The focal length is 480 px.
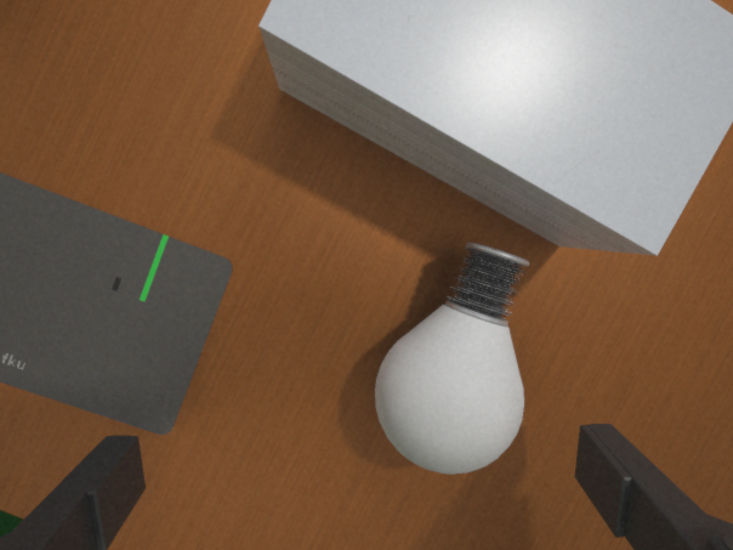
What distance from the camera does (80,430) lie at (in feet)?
0.447

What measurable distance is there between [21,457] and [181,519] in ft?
0.156

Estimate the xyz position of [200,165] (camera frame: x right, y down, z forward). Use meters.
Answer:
(-0.045, -0.030, 0.132)

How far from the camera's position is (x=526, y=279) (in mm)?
143

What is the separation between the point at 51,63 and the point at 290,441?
0.121 meters

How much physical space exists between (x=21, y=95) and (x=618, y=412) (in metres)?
0.192

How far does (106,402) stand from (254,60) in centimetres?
10.3

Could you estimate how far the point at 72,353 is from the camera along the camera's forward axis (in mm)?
133

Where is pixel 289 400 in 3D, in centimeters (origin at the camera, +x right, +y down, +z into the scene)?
(-2.2, 3.6, 14.1)

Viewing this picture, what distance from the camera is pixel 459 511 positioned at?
0.149 metres

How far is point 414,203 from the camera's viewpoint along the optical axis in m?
0.138

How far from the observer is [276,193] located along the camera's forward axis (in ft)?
0.441

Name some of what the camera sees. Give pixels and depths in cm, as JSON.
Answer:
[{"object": "card", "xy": [64, 295], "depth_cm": 13.1}, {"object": "bulb", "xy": [456, 374], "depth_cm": 10.8}, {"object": "block", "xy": [522, 75], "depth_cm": 9.5}]

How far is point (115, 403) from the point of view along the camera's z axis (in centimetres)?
13.6

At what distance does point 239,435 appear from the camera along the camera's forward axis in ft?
0.461
